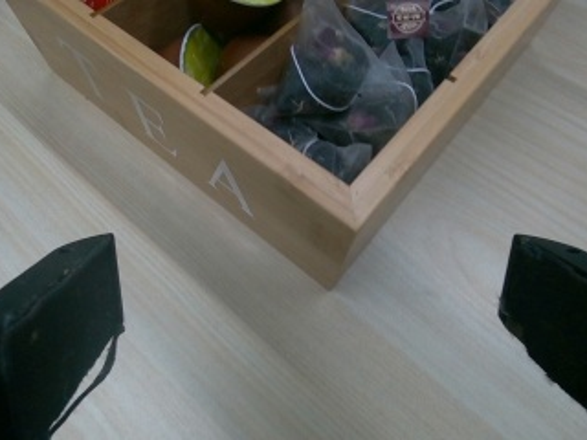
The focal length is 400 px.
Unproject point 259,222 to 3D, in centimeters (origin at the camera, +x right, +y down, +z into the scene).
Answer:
(-1.7, 0.1, 19.4)

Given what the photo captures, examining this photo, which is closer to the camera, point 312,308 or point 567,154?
point 312,308

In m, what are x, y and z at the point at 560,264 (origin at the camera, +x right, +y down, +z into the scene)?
(0.048, 0.008, 0.074)

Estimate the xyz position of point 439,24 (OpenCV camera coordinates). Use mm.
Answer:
(71, -96, 197)

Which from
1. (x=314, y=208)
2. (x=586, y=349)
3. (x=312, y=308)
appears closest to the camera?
(x=586, y=349)

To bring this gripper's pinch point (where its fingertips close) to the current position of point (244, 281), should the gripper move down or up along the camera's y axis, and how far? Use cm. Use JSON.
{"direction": "down", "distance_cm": 2.4}

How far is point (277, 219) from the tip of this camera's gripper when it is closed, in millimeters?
61

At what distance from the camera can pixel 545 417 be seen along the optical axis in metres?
0.18

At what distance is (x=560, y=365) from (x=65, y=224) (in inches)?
8.59

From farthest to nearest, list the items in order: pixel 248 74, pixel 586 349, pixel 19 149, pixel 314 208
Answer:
pixel 19 149 > pixel 248 74 > pixel 314 208 > pixel 586 349

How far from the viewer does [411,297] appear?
0.20 m

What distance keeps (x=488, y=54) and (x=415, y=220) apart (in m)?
0.09

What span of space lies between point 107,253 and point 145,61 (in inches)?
4.39

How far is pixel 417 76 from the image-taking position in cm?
19.6

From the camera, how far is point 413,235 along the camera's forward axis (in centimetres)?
21.4

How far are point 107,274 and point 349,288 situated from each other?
0.460 feet

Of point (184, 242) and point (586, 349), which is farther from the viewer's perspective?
point (184, 242)

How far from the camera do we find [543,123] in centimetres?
25.1

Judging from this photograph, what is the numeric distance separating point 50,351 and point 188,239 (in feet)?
0.48

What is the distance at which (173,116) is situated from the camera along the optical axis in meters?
0.17

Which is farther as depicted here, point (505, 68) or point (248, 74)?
point (505, 68)

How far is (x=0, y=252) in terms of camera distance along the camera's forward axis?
0.20m

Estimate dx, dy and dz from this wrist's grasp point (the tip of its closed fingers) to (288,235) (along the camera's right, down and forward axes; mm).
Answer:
(-6, 1, 66)

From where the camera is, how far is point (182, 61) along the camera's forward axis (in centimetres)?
18.4

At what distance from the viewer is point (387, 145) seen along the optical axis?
14.6 centimetres

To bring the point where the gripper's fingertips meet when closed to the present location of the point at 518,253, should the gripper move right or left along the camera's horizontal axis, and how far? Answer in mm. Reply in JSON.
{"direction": "right", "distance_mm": 42}
